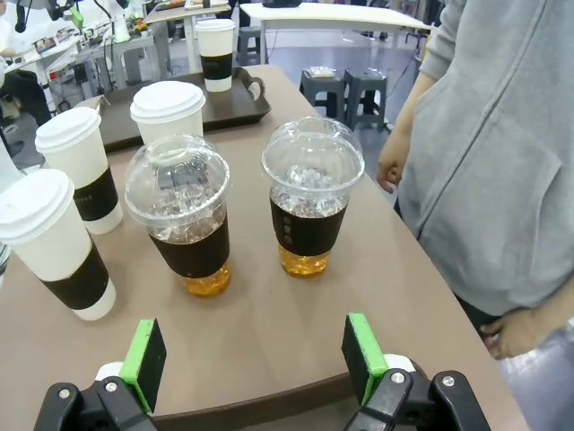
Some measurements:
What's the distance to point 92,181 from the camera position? 0.349 m
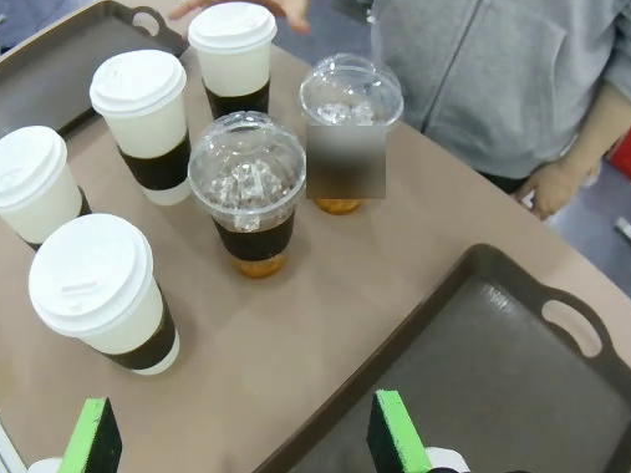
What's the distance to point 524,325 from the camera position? 0.432 m
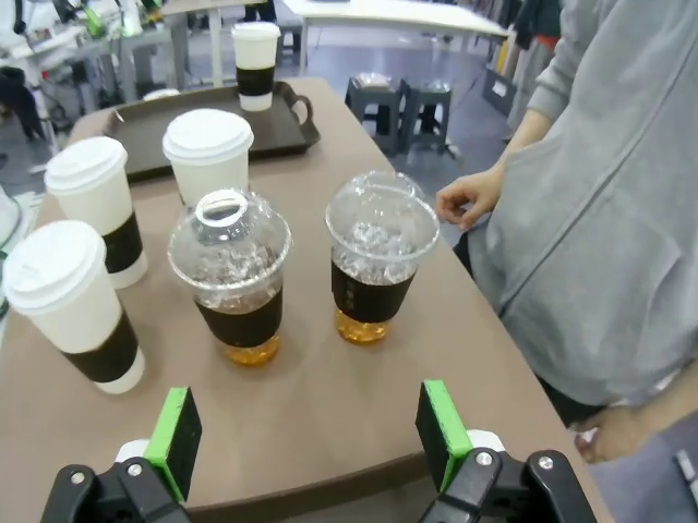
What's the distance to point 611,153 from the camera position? 0.328 m
